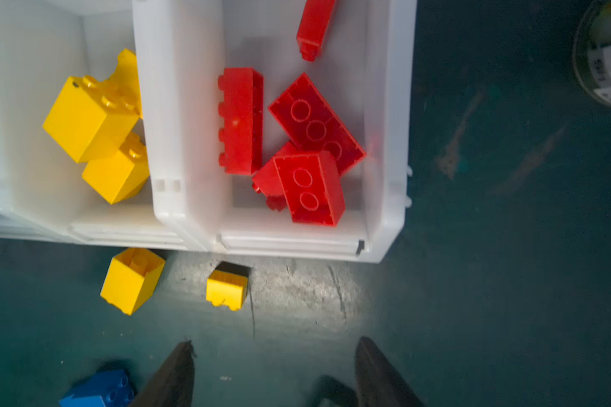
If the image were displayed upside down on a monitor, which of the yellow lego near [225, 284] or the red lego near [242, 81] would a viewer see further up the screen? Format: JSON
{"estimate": "the yellow lego"}

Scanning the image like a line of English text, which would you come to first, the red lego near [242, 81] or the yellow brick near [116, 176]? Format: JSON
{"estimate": "the yellow brick"}

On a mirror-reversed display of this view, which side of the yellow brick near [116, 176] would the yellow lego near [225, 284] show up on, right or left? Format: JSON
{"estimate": "left"}

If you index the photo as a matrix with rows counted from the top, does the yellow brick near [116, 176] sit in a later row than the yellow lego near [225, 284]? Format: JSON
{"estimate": "no"}

